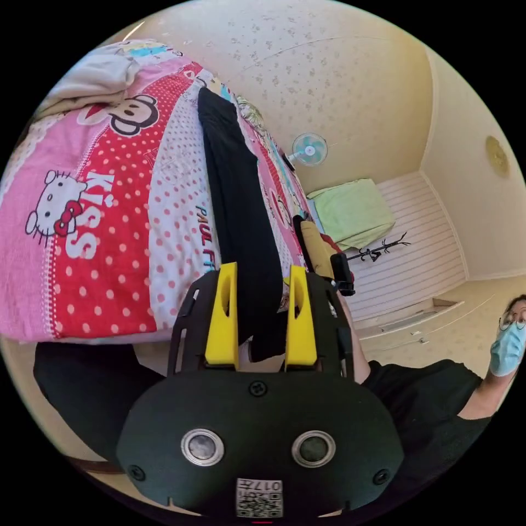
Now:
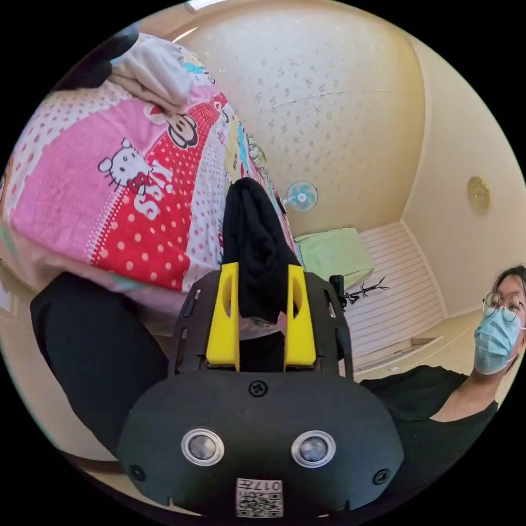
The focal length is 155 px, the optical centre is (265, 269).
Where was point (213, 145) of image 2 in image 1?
[183, 115]
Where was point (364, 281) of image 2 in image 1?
[385, 236]
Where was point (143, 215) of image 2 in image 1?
[80, 258]
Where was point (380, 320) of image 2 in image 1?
[403, 279]
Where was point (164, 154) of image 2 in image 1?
[102, 157]
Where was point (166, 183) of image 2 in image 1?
[104, 196]
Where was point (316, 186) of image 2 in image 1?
[324, 136]
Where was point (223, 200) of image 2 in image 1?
[203, 177]
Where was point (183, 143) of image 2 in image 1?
[135, 128]
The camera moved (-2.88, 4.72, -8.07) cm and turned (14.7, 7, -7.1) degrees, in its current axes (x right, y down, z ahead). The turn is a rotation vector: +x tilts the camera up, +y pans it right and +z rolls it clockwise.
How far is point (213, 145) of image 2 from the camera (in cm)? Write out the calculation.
Match in image 1: (183, 115)
Lens distortion: too large to triangulate
Estimated depth ≈ 37.3 cm
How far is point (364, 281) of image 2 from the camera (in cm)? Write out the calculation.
Match in image 1: (385, 236)
Lens distortion: too large to triangulate
Estimated depth ≈ 219.9 cm
